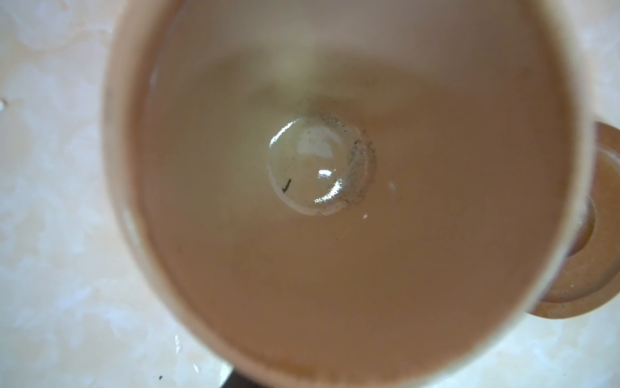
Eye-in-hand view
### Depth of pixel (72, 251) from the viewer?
About 5.1 in.

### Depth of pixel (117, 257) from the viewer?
About 5.1 in.

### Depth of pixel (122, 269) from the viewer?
About 5.2 in.

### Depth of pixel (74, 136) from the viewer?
About 4.8 in.

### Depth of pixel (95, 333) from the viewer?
About 5.3 in.

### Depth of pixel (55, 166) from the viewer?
About 4.9 in.

